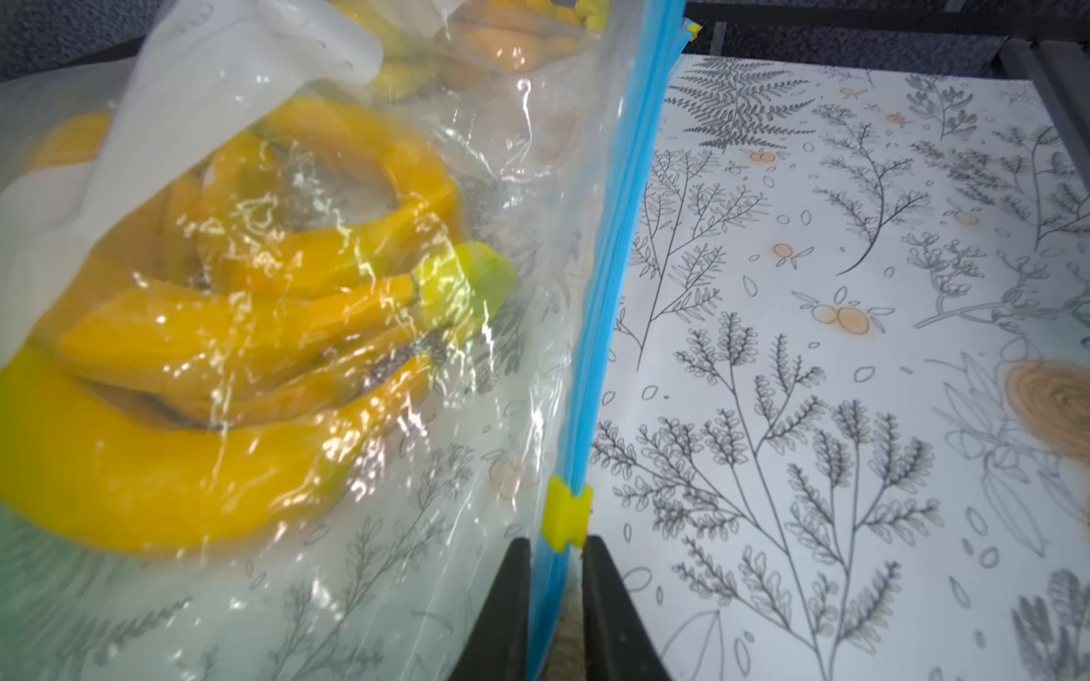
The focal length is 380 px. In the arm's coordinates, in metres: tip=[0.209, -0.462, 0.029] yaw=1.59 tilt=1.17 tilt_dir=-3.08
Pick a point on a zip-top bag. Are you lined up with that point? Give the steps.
Zip-top bag: pixel (518, 383)
Where the gripper would land, going straight down: (554, 563)
Gap right in the picture ≈ -0.013 m
Gap up in the picture ≈ 0.057 m
Picture right, in the arm's axes = (cos(yaw), sin(yaw)) = (cos(1.59), sin(1.59)) = (-0.019, 1.000)
Picture up, in the arm's axes = (-sin(yaw), cos(yaw)) = (-1.000, -0.019)
Move = gap right × picture right + gap up × picture up = -0.013 × (-0.019, 1.000) + 0.057 × (-1.000, -0.019) = (-0.057, -0.014) m
New position = tip + move = (0.209, -0.462) + (-0.057, -0.014) = (0.152, -0.476) m
Length of the move = √((-0.057)² + (-0.014)²) = 0.059 m
Lined up (within 0.02 m)? 0.059 ≥ 0.02, so no
